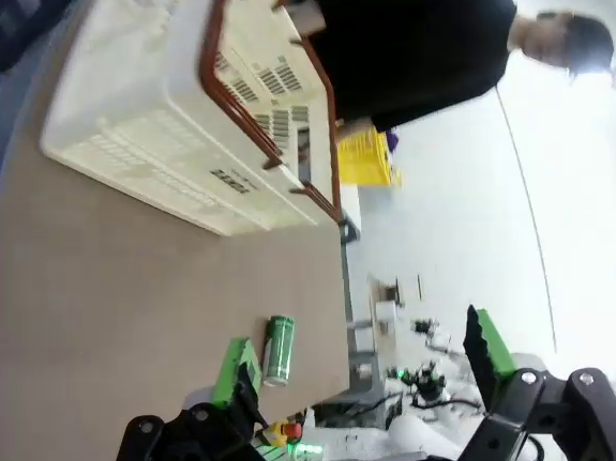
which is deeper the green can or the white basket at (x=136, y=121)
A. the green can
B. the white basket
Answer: A.
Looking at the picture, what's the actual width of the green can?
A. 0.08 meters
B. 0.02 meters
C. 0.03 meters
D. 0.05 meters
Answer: D.
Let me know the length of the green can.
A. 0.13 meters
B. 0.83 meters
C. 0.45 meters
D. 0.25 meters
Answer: A.
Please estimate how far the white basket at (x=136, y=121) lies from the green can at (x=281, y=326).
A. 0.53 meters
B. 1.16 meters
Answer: A.
